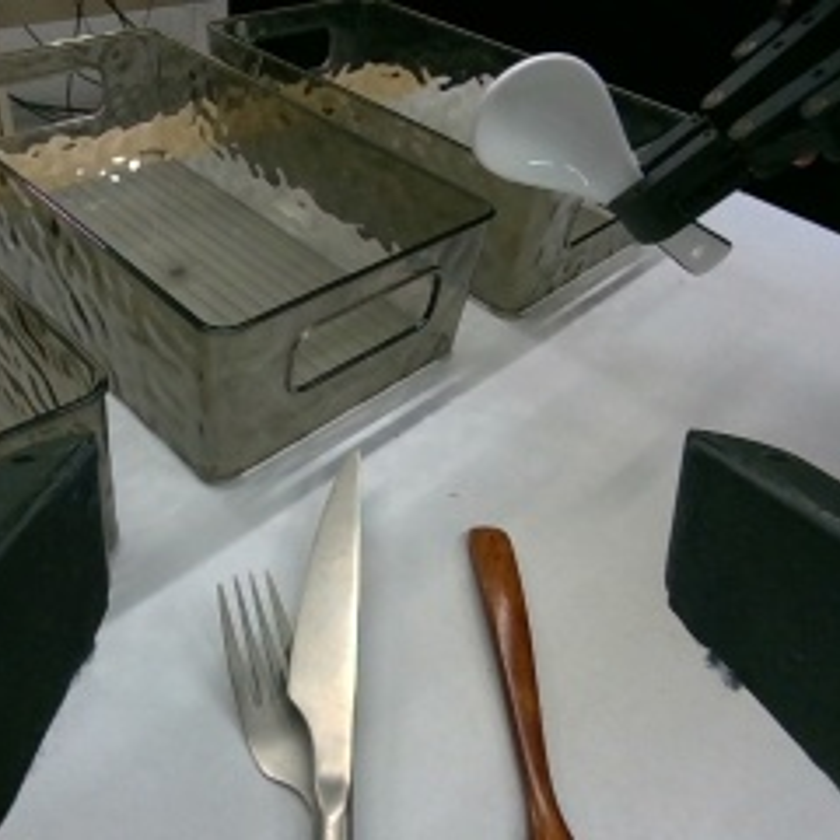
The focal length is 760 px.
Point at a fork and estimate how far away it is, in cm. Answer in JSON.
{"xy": [274, 726], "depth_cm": 22.7}
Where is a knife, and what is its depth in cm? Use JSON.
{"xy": [327, 638], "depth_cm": 23.8}
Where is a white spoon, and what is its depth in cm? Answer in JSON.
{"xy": [547, 131], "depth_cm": 25.1}
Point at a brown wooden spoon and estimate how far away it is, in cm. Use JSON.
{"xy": [491, 551], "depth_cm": 27.8}
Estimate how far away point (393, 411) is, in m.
0.338
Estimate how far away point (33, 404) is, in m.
0.284
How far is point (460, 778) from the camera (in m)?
0.226
